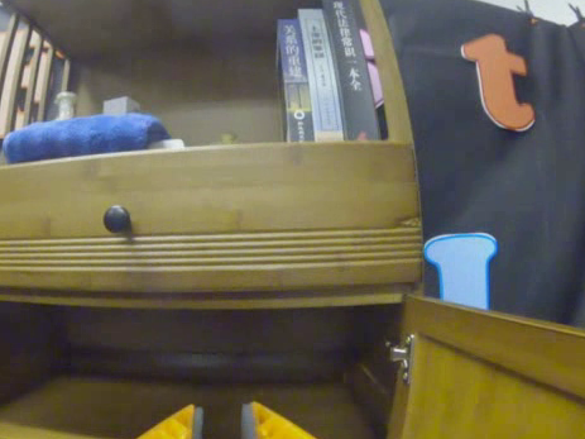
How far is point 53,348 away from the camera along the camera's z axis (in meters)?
0.583

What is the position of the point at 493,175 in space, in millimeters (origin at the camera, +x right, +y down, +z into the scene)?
(449, -113, 820)

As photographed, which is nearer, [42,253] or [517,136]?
[42,253]

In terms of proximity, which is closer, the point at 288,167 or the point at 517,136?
the point at 288,167

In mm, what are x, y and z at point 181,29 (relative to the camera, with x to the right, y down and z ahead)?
(-201, -432, 706)

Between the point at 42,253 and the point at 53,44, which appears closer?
the point at 42,253

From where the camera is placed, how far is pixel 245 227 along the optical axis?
0.343 meters

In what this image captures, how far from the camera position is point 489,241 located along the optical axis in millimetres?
797

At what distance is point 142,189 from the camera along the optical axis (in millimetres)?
344

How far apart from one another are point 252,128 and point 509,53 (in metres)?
0.744

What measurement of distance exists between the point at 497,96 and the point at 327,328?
71.9cm

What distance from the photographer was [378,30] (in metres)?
0.448

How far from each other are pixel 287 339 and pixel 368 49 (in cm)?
52.4

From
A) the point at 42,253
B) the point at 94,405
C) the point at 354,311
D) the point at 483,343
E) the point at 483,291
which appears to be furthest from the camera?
the point at 483,291

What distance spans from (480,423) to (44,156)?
470 millimetres

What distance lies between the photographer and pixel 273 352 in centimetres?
64.9

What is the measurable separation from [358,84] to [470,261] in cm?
50.0

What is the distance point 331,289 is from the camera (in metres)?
0.348

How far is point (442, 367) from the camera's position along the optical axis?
0.929ft

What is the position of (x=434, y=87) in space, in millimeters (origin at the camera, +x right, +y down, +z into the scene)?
(333, -336, 848)

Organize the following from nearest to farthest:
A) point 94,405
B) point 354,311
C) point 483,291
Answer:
point 94,405 < point 354,311 < point 483,291

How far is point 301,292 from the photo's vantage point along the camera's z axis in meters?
0.347

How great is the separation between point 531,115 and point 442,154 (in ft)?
0.995
